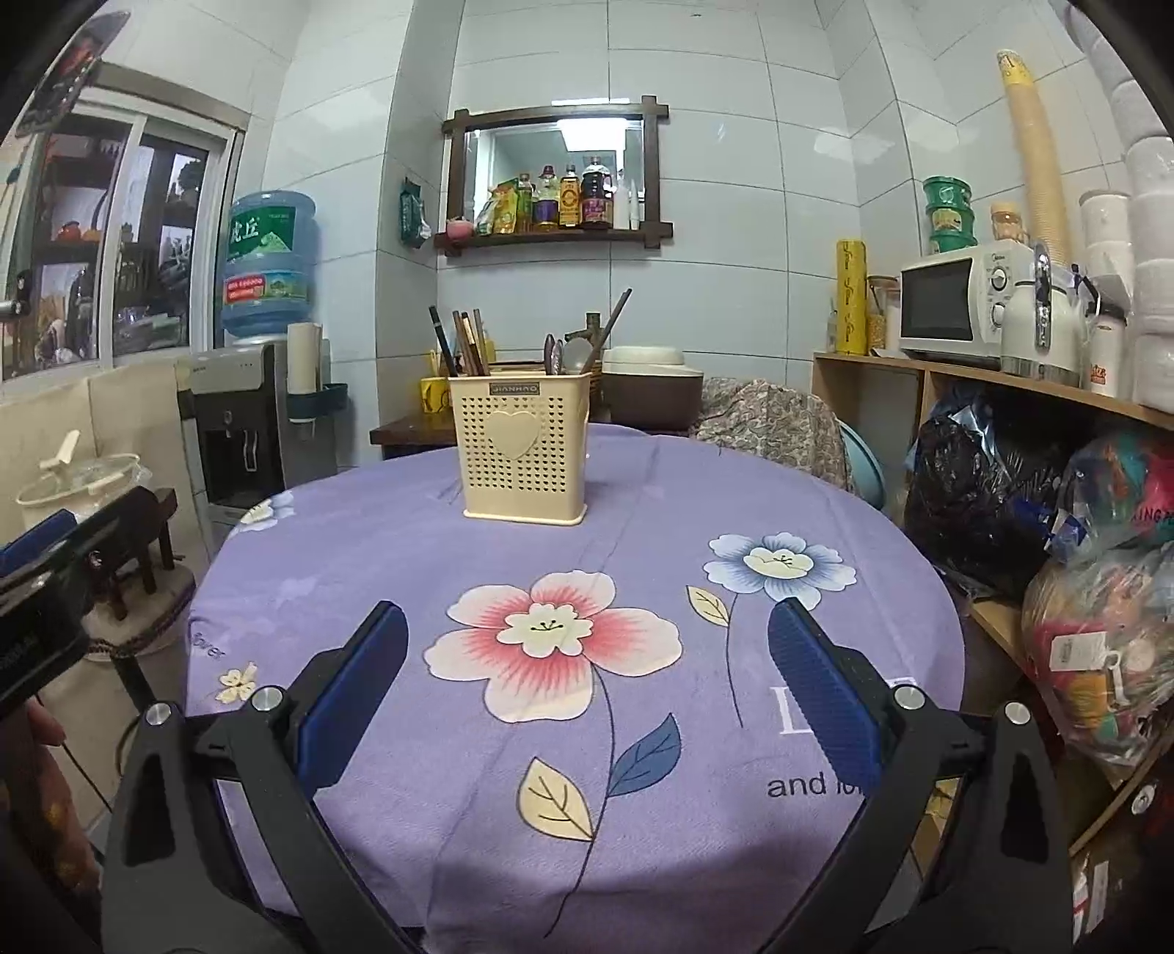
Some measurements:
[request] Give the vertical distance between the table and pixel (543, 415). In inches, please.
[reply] 4.5 inches
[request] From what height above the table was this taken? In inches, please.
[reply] 7.3 inches
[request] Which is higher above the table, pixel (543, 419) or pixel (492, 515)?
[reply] pixel (543, 419)
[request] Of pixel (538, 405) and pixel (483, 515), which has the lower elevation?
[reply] pixel (483, 515)
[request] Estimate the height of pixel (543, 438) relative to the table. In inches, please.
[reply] 3.6 inches
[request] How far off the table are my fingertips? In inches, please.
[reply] 4.5 inches
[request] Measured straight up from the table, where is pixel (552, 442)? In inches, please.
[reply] 3.4 inches
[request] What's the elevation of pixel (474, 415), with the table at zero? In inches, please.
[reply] 4.5 inches
